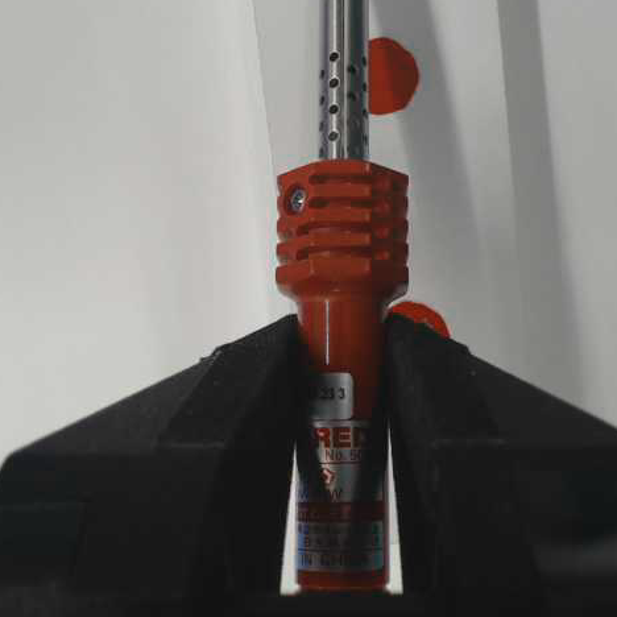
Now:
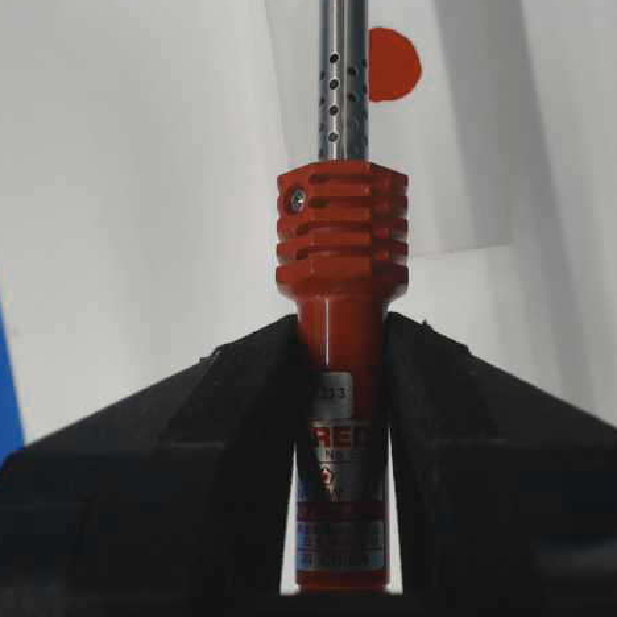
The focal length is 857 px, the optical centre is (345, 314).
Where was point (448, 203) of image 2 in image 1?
hidden
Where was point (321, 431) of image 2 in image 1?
moved
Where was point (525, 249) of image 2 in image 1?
hidden
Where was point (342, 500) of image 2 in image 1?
moved
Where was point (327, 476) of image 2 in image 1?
moved
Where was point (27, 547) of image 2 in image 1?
on the gripper
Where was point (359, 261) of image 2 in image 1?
moved
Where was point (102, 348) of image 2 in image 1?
hidden
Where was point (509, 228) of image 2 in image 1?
hidden
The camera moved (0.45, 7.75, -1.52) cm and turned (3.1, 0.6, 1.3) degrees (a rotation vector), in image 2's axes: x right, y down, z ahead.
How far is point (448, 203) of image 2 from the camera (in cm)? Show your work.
Match in image 1: hidden, so can't triangulate
Depth: about 22.1 cm
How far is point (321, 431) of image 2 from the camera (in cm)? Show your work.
Match in image 1: it moved, so can't triangulate
Depth: about 14.5 cm
